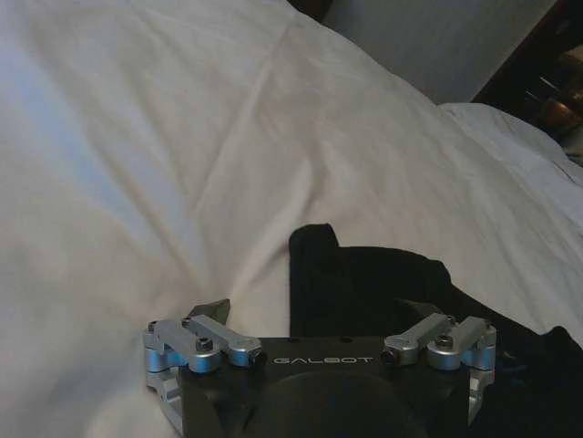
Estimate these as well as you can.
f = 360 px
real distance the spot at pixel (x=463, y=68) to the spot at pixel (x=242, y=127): 3371 millimeters
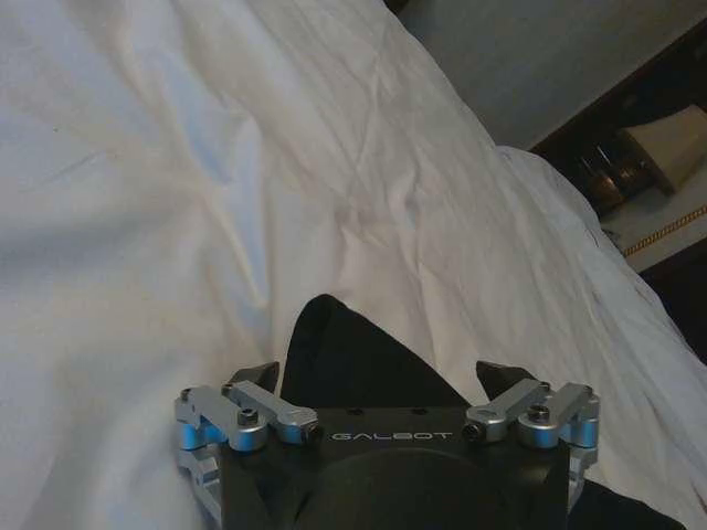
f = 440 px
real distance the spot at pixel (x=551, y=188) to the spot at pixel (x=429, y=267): 1124 millimeters
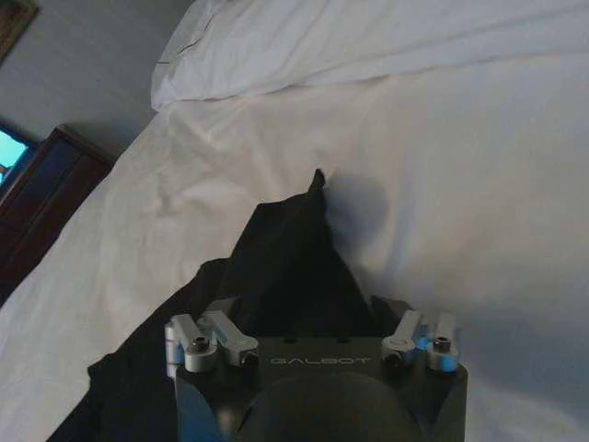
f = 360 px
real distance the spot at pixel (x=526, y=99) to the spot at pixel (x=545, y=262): 95 millimeters
